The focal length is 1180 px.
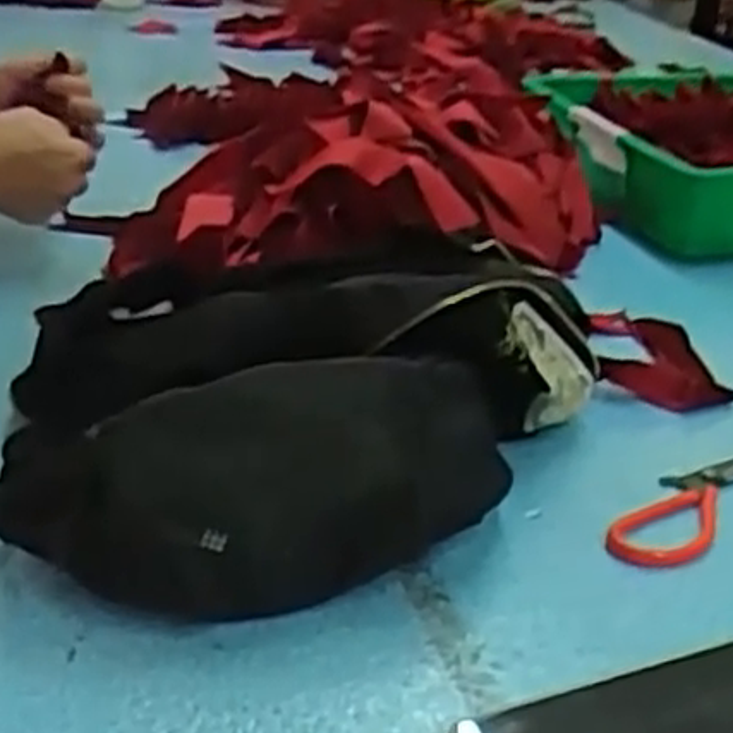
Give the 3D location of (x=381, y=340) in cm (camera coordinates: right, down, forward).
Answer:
(0.9, -1.3, 66.0)

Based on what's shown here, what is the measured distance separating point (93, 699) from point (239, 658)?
0.228 feet

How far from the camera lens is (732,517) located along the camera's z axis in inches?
25.86

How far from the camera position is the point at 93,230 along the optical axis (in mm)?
1019

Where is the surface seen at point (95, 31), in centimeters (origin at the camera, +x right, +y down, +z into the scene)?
(-38.7, -47.3, 174.3)

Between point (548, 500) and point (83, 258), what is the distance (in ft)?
1.577

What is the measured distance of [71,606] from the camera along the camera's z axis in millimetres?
568

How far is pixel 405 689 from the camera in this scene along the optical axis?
523mm

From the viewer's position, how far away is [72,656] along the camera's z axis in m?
0.541

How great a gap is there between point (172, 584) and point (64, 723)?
0.088 meters

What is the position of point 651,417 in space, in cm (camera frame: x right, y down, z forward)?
(18.9, 3.5, 77.8)

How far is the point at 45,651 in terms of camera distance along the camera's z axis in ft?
1.782

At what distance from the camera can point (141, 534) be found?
0.559 meters

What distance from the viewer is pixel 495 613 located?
1.908ft

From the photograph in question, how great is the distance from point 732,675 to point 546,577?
0.116 m

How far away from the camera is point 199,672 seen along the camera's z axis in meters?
0.535
